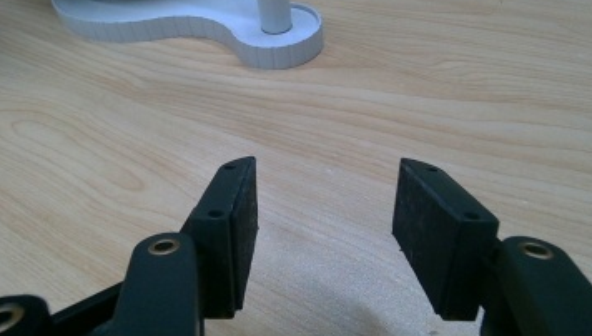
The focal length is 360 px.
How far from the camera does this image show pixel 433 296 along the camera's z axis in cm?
8.2

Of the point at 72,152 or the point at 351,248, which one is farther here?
the point at 72,152

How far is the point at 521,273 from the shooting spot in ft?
0.199

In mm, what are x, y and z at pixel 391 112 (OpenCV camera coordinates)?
(51, -30, 192)

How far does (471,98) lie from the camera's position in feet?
0.640

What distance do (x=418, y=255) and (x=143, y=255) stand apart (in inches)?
2.49

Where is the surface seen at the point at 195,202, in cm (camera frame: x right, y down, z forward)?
(-4.4, 1.5, 16.0)

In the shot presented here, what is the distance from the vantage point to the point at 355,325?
0.121m

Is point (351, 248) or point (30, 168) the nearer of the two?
point (351, 248)

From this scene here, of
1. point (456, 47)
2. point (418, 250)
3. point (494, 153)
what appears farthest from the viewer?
point (456, 47)

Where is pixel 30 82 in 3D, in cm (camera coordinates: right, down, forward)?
(-17.1, -5.5, 23.3)

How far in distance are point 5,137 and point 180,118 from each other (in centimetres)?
9.6

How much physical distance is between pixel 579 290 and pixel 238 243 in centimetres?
6.2

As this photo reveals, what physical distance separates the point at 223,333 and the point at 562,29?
27.5 centimetres

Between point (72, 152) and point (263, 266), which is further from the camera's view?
point (72, 152)

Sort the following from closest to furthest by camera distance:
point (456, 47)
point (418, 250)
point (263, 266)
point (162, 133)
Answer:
point (418, 250) → point (263, 266) → point (162, 133) → point (456, 47)

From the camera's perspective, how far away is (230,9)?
251 millimetres

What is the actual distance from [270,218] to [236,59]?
127 millimetres

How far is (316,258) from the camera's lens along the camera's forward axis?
13.8 centimetres

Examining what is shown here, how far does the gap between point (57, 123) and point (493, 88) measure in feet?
0.801

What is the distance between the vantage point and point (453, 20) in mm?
253

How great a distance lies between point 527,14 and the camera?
25.3cm

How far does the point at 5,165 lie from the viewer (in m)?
0.182
